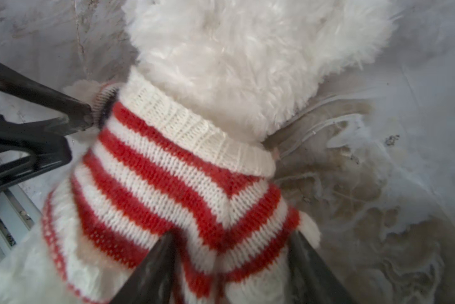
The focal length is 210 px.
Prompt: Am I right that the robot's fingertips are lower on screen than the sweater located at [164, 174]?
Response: yes

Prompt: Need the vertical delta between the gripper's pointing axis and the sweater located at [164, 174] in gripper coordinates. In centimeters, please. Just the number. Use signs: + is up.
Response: +2.5

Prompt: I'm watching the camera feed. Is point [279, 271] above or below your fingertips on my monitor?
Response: below

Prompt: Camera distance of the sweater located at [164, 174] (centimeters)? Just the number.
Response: 9.5

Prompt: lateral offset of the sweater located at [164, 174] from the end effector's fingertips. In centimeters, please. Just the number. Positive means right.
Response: -2.9

